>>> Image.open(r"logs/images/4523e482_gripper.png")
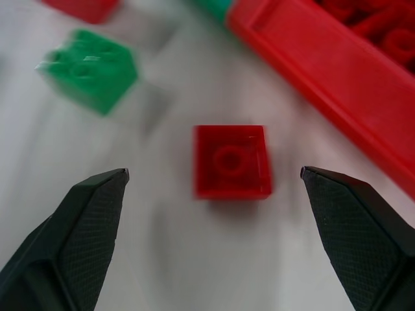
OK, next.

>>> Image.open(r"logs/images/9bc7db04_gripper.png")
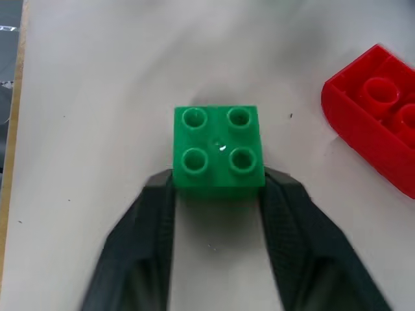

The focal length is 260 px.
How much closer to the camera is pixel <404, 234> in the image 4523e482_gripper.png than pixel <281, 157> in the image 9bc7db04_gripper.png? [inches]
2 in
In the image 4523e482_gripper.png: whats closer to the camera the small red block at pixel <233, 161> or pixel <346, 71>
pixel <346, 71>
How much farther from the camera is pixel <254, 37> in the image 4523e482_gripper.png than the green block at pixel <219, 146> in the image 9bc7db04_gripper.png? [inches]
1 in
